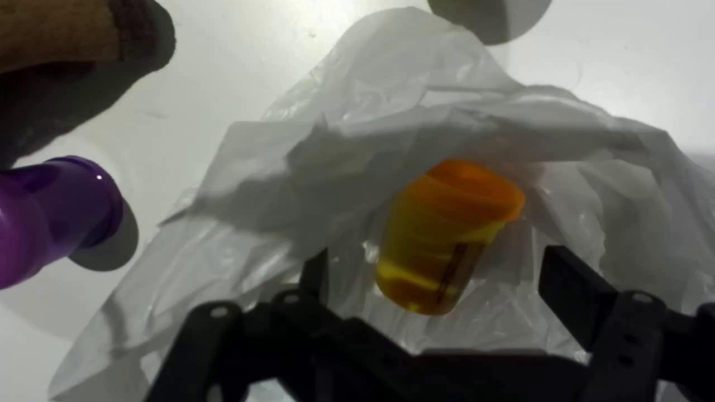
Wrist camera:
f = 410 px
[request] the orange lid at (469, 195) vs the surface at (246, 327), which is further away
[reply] The orange lid at (469, 195)
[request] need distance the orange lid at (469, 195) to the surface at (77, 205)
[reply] Approximately 16.6 cm
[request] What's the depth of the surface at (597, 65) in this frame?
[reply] Approximately 17.0 cm
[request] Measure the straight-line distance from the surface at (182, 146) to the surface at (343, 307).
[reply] Approximately 10.9 cm
